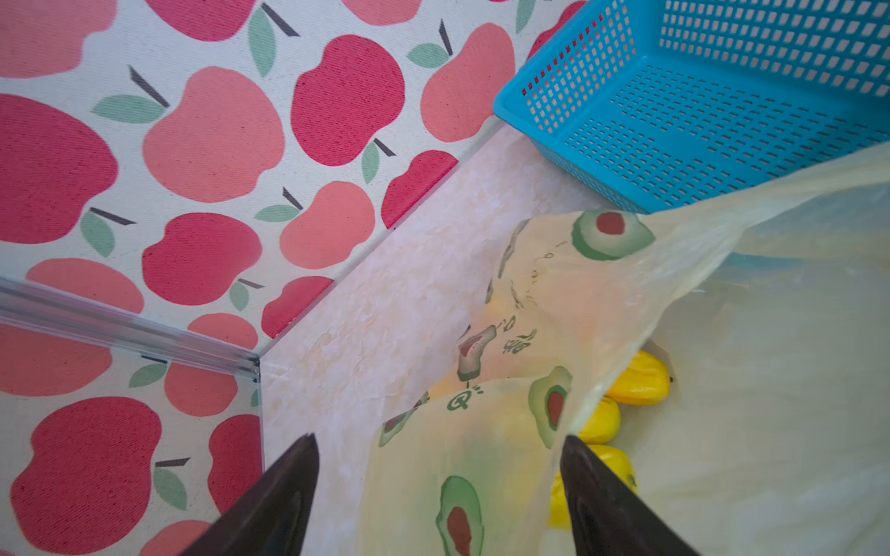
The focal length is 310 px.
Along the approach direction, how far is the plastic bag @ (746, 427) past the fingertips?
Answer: About 10.5 centimeters, forward only.
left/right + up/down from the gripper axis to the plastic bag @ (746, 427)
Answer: Shift 24.3 centimeters right and 12.5 centimeters down.
